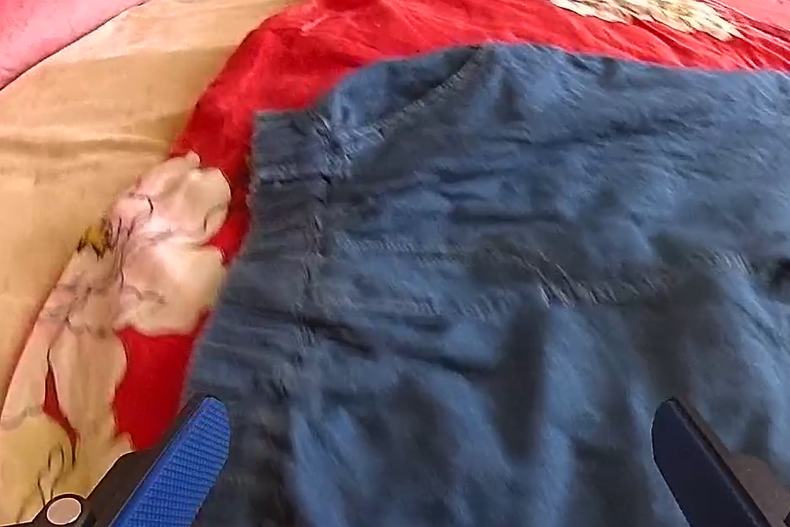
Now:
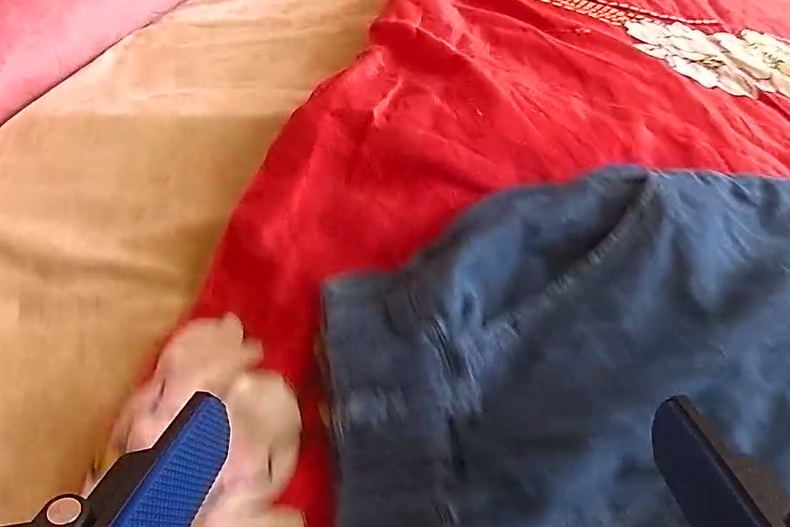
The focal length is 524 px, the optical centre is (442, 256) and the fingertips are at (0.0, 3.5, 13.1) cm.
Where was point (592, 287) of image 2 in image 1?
[438, 107]
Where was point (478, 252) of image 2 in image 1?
[354, 84]
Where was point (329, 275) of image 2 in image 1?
[257, 111]
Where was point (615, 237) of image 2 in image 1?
[456, 78]
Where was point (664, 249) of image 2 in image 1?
[495, 83]
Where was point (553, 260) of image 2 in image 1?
[411, 94]
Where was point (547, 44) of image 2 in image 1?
out of view
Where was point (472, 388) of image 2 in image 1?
[345, 163]
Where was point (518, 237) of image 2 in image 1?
[385, 79]
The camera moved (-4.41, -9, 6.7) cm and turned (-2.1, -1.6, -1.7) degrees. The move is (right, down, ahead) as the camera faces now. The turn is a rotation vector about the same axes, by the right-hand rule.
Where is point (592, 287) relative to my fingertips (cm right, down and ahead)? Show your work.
Match in image 1: (438, 107)
Lens distortion: small
Without the rotation = (438, 107) rotated by (2.1, 1.6, 1.7) degrees = (457, 86)
Disparity in y = 86 − 287 = -201 px
Pixels from centre = 86 − 256 = -170 px
Depth = (focal length × move down − pixels from centre × move ahead) / disparity = (524 × (-9) − (-170) × 6.7) / (-201) = (-4716 − (-1139)) / (-201) = -3577 / (-201) = 17.8 cm
Right of the camera = (x − centre x) × depth / focal length = (592 − 442) × 17.8 / 524 = 5.1 cm
Down from the camera = (y − centre y) × depth / focal length = (287 − 256) × 17.8 / 524 = 1.1 cm
From the fingertips = (right, down, depth) − fingertips = (5.1, 1.1, 17.8) − (0.0, 3.5, 13.1) = (5.1, -2.4, 4.7) cm
Between the fingers? no
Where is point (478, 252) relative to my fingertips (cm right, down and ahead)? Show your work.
Match in image 1: (354, 84)
Lens distortion: small
Without the rotation = (354, 84) rotated by (2.1, 1.6, 1.7) degrees = (373, 61)
Disparity in y = 61 − 252 = -191 px
Pixels from centre = 61 − 256 = -195 px
Depth = (focal length × move down − pixels from centre × move ahead) / disparity = (524 × (-9) − (-195) × 6.7) / (-191) = (-4716 − (-1306.5)) / (-191) = -3409.5 / (-191) = 17.9 cm
Right of the camera = (x − centre x) × depth / focal length = (478 − 442) × 17.9 / 524 = 1.2 cm
Down from the camera = (y − centre y) × depth / focal length = (252 − 256) × 17.9 / 524 = -0.1 cm
From the fingertips = (right, down, depth) − fingertips = (1.2, -0.1, 17.9) − (0.0, 3.5, 13.1) = (1.2, -3.6, 4.8) cm
Between the fingers? no
